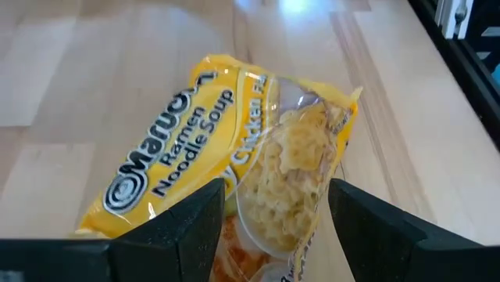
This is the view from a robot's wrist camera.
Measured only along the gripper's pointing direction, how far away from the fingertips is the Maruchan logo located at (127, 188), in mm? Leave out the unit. 11
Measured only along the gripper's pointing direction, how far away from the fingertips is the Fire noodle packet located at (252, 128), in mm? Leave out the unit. 36
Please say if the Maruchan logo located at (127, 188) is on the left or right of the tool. left
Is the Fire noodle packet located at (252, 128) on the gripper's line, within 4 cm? Yes
